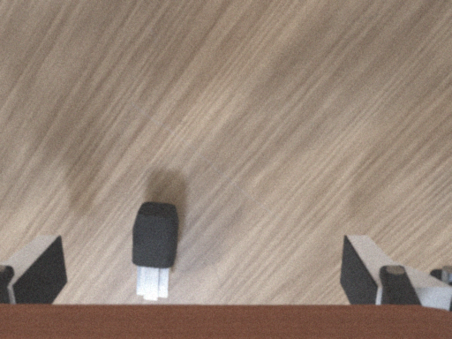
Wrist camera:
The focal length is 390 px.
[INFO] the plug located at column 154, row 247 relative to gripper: left: 1.7 cm, up: 0.3 cm and forward: 0.3 cm
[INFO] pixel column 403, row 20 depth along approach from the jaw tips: 1.2 cm
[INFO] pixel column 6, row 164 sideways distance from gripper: left: 7.3 cm
